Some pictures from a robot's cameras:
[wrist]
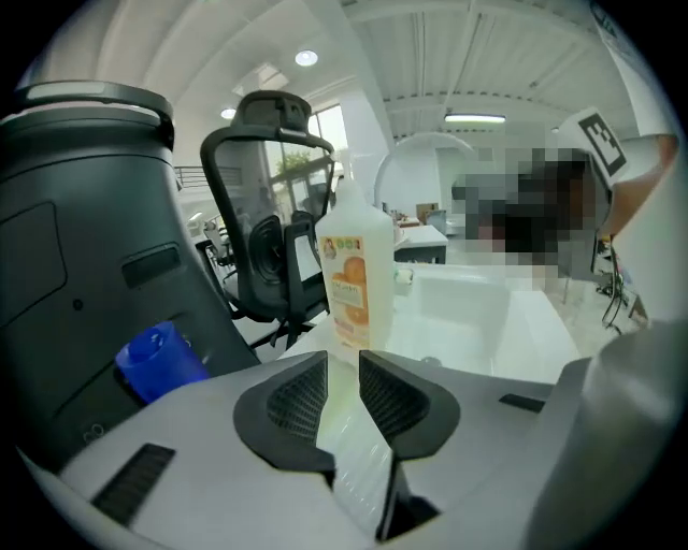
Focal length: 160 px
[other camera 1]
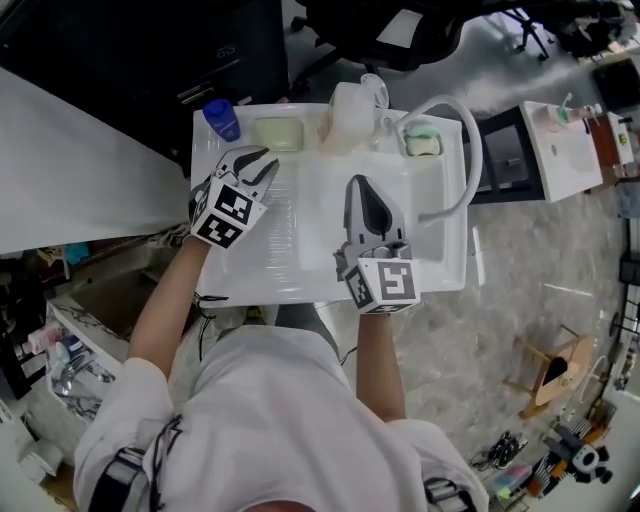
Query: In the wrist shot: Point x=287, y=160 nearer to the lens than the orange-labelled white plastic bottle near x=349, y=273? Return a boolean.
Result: False
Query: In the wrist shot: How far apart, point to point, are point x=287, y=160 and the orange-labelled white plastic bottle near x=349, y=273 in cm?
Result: 50.5
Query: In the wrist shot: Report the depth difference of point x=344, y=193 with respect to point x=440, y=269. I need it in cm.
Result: -28.1
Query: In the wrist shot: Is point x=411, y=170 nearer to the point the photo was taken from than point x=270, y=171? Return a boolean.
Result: False
